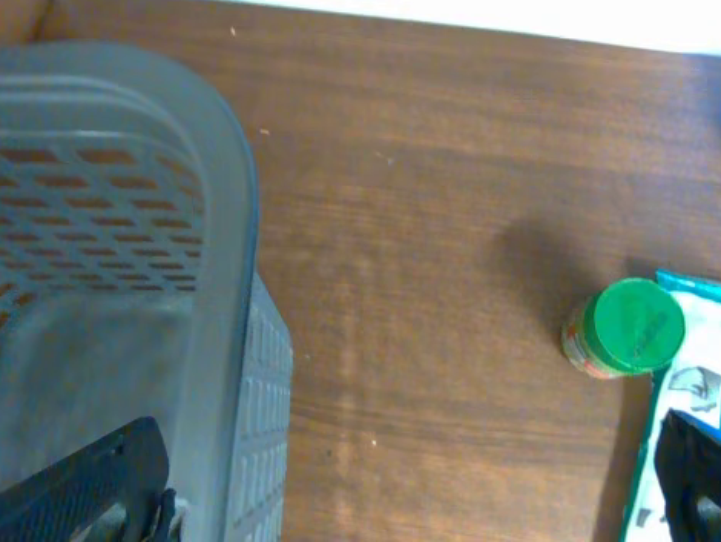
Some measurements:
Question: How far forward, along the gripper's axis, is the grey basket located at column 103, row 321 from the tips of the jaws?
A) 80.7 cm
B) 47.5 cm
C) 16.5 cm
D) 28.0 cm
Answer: D

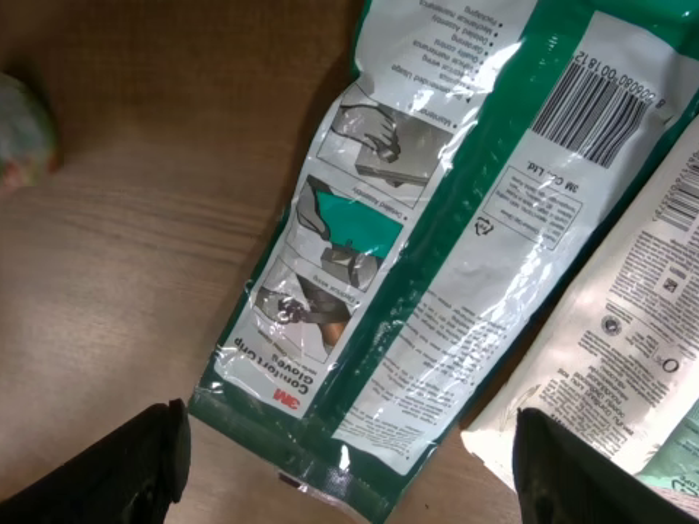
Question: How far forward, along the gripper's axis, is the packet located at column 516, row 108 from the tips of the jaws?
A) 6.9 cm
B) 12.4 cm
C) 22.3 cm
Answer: B

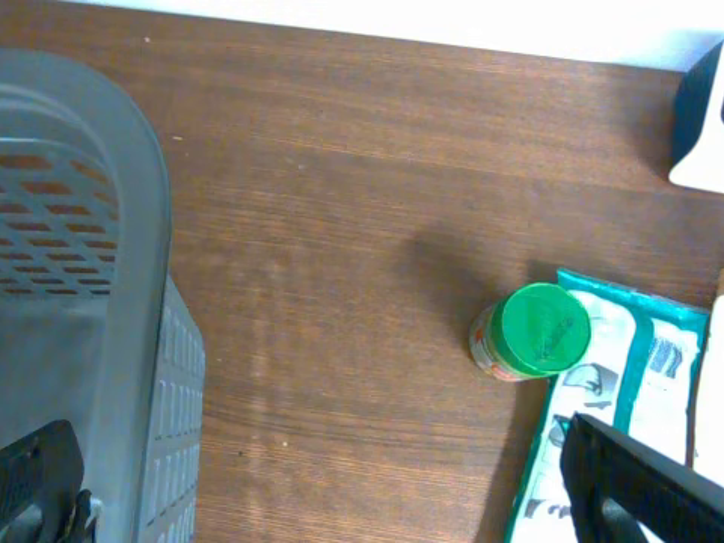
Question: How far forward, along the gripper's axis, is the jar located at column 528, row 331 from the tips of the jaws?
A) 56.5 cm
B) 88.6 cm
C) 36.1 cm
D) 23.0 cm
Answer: D

